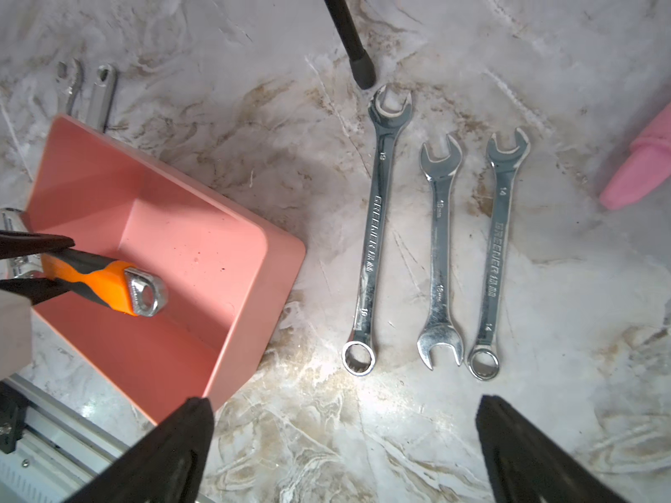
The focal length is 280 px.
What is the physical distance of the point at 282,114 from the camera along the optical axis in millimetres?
273

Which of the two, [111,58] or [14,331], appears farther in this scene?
[111,58]

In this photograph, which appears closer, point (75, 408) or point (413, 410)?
point (413, 410)

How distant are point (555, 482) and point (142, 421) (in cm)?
39.7

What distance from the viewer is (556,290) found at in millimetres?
199

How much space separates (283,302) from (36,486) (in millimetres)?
429

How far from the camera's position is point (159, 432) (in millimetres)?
77

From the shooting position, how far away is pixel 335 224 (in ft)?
0.837

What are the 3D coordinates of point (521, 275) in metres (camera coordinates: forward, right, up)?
(0.206, 0.140, -0.017)

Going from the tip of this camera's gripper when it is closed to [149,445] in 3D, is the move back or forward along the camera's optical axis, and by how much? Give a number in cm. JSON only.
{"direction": "back", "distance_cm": 2.2}

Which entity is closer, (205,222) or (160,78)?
(205,222)

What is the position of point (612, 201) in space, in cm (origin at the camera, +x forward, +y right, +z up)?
(17.5, 18.0, 3.0)

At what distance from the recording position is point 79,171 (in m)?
0.272

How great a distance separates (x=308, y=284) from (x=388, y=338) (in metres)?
0.084

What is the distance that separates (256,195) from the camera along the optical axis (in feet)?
0.924

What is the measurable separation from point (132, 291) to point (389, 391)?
19.8 cm

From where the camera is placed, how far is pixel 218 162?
0.296 metres

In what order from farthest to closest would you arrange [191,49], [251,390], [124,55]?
[124,55], [191,49], [251,390]

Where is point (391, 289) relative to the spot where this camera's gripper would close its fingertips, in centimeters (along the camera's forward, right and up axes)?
(14.3, 4.3, 2.0)

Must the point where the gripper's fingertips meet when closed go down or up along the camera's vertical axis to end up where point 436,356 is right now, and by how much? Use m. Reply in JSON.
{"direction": "down", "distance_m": 0.029}

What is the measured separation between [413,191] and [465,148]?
51 millimetres

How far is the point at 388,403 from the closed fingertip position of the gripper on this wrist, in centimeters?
16.3

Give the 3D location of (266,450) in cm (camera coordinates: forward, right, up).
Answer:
(27.5, -6.6, -17.9)

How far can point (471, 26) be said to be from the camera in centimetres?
22.0

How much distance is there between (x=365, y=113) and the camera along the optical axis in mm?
247

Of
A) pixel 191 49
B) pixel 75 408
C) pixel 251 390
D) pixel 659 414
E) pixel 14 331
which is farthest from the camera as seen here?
pixel 75 408

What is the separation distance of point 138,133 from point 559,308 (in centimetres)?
44.3
